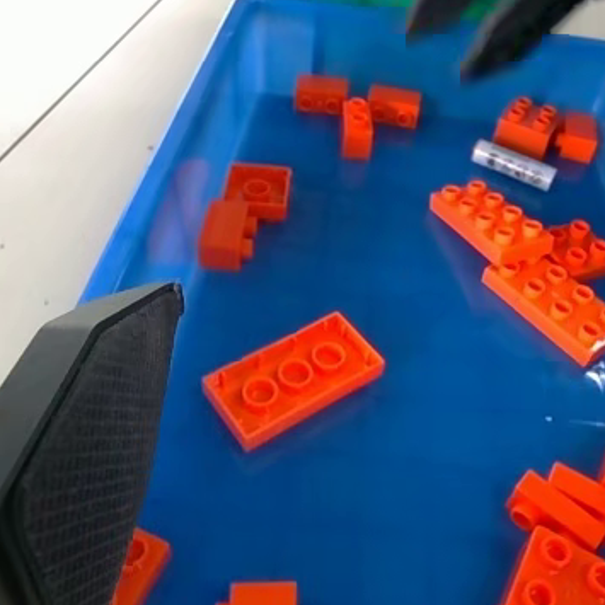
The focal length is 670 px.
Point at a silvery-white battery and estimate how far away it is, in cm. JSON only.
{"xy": [493, 157], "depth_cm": 35.0}
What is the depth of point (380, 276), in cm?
28.8
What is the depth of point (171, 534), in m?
0.197
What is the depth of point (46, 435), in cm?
6.2
